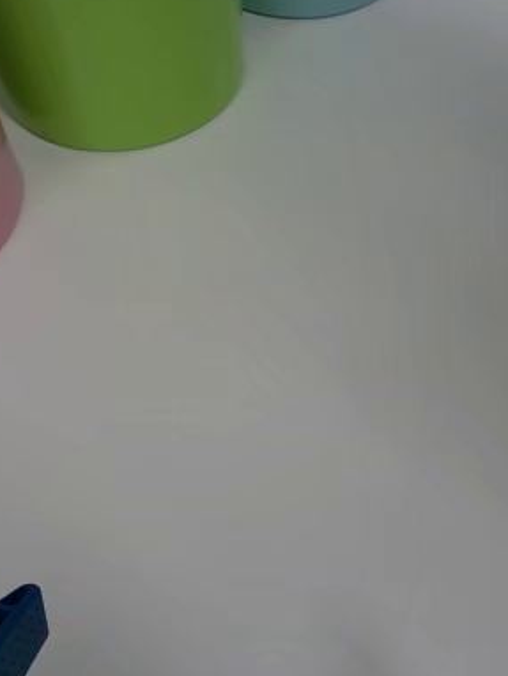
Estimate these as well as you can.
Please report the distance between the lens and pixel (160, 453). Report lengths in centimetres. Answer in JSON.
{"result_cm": 31.1}
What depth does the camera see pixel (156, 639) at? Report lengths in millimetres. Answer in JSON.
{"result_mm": 268}
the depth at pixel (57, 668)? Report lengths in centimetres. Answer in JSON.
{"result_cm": 26.3}
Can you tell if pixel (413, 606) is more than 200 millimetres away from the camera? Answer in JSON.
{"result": true}
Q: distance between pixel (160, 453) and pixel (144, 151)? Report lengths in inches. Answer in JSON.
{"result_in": 7.5}
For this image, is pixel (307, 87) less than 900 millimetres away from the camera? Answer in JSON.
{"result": true}
